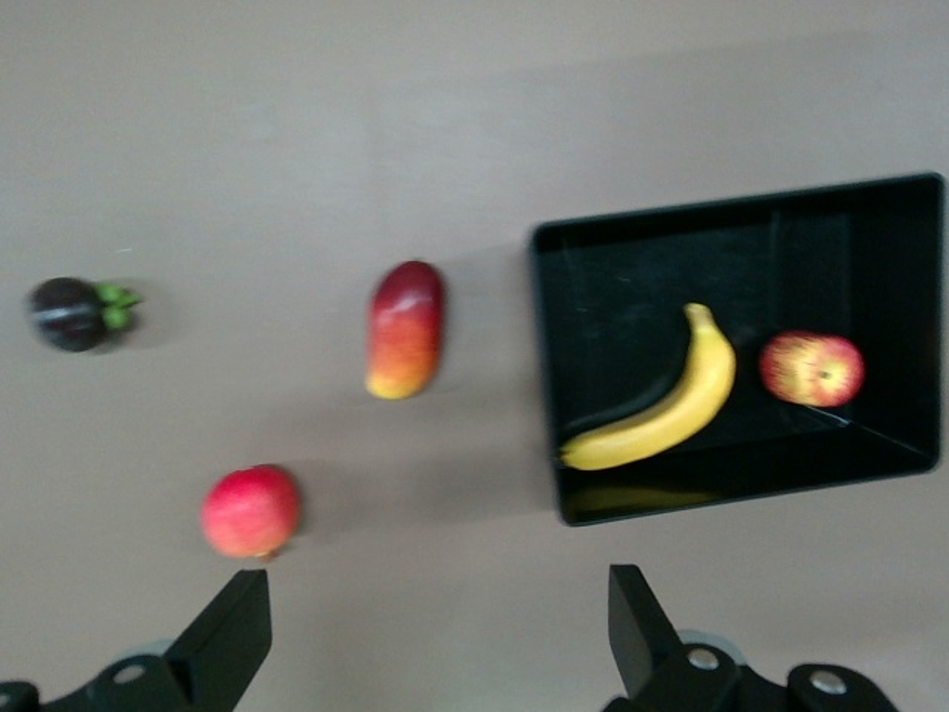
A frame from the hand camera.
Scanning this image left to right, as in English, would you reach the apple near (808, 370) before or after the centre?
After
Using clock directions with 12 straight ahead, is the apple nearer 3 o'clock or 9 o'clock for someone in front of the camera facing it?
9 o'clock
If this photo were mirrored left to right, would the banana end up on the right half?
No
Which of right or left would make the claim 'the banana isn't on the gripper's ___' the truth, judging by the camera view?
Left
